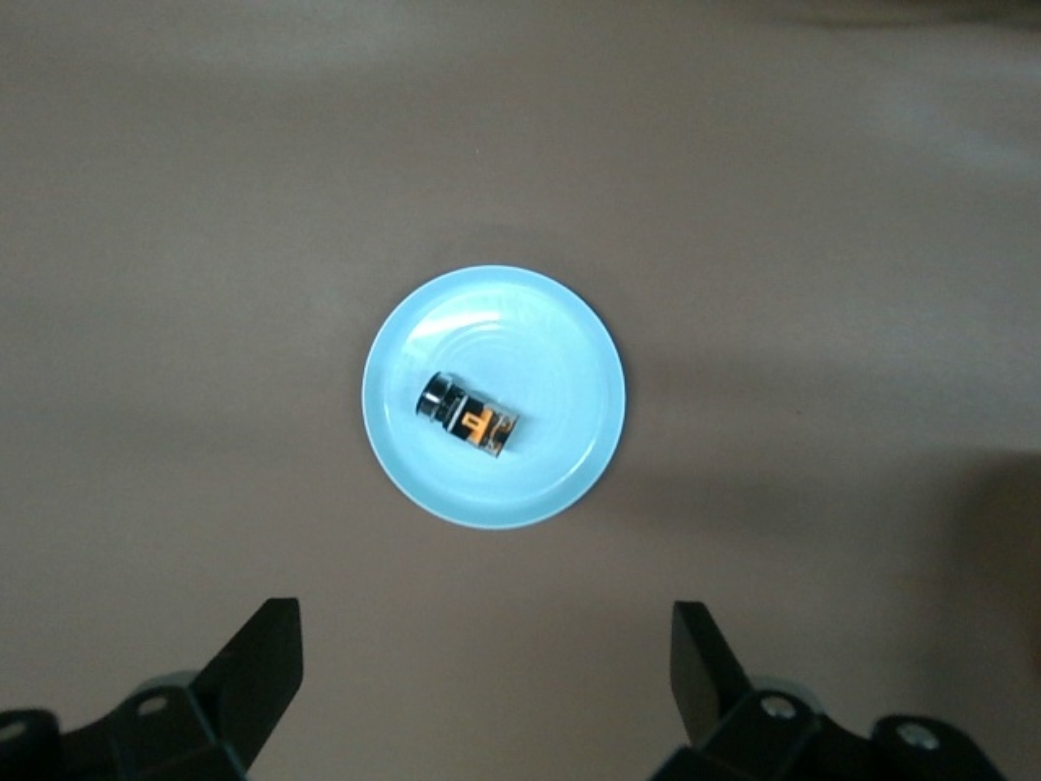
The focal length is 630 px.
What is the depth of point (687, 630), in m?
0.134
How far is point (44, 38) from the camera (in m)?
0.454
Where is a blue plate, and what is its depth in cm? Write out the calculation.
Position in the image: (518, 340)
Opposite edges: (493, 266), (493, 527)
Size in the image = 527 - 266 = 261 px
True size ~ 18.6 cm
Depth = focal length * true size / size in the image = 630 * 18.6 / 261 = 44.9 cm
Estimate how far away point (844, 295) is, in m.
0.440
